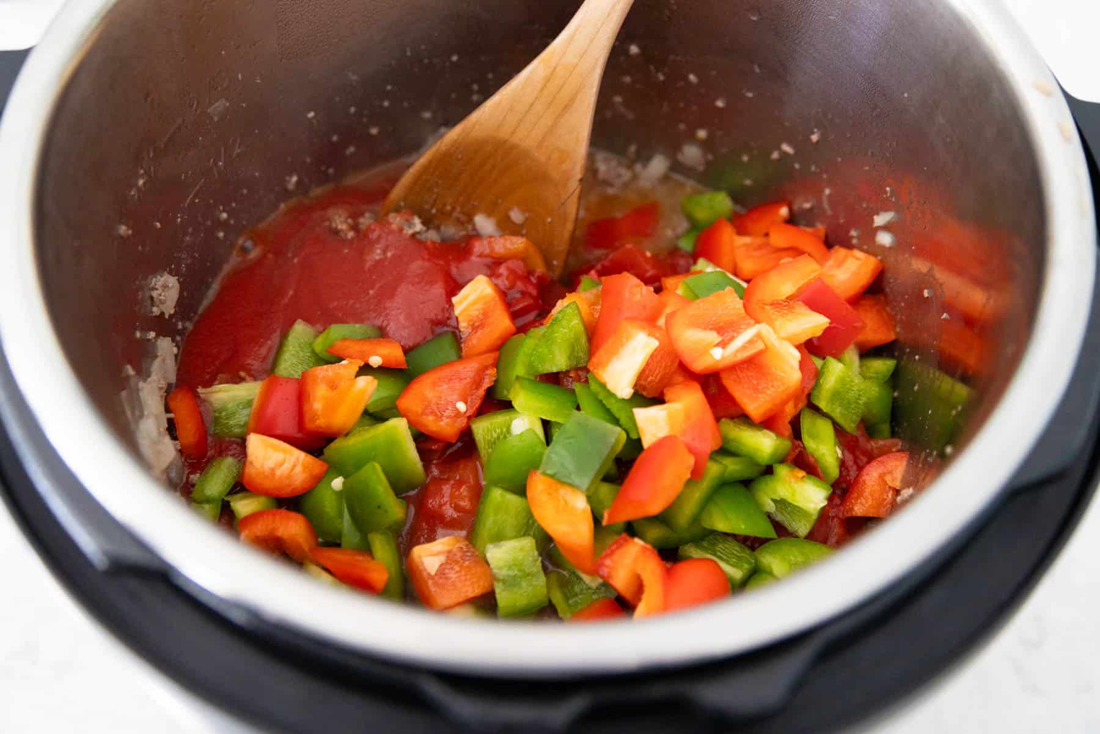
Q1. What's the depth of the bell pepper chunk at column 564, row 518 in this frame (m)?
A1. 0.369

Q2. What depth does the camera see the chopped green bell pepper at column 381, row 451 at (m)?
A2. 0.392

Q3. Tell me by how much the surface at column 346, row 98 is farther from the camera than the surface at column 546, row 493. Answer in m.
A3. 0.084

